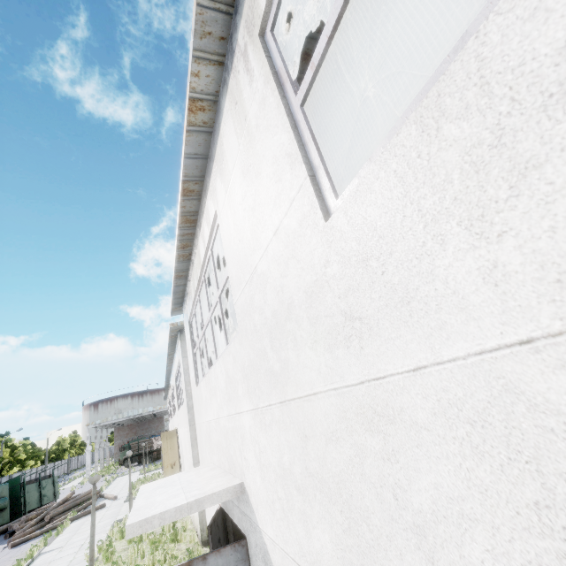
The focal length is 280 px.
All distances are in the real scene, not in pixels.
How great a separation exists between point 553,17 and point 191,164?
486 centimetres

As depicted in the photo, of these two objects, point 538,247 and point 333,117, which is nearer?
point 538,247

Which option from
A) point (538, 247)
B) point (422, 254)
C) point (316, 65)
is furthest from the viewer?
point (316, 65)

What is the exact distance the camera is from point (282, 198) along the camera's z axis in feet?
7.68

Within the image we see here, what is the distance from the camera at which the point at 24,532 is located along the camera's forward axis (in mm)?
18219

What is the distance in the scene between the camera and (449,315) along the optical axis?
1.09m

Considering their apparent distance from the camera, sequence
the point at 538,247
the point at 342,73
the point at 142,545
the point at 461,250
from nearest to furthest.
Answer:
the point at 538,247, the point at 461,250, the point at 342,73, the point at 142,545

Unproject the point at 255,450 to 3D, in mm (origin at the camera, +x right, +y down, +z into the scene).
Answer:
(-343, 2063, 3484)

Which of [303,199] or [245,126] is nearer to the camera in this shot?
[303,199]

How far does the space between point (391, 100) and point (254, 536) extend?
23.4ft

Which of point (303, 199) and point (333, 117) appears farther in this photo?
point (333, 117)

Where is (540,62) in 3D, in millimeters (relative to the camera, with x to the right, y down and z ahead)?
(726, -621, 797)

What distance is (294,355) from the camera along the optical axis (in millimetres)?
2322

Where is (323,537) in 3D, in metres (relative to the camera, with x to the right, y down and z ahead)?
(0.30, 1.88, 2.09)

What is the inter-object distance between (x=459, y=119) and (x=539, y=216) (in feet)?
1.46

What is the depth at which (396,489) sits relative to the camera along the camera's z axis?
140 centimetres

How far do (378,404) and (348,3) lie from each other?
224 centimetres

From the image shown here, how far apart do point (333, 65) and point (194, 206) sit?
11.4ft

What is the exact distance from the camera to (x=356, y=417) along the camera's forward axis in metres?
1.64

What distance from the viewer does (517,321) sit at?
89 cm

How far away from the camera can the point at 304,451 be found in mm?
2273

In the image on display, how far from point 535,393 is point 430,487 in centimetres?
67

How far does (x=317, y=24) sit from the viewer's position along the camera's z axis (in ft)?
11.7
